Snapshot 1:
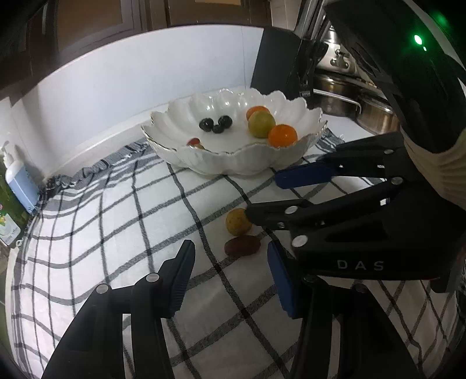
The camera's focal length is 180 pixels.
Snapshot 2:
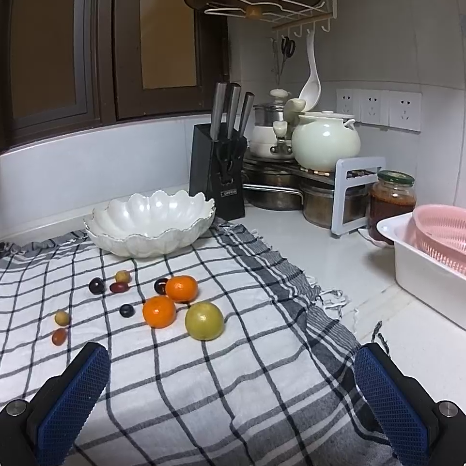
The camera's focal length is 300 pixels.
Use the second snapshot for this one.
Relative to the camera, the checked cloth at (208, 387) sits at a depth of 12 inches.
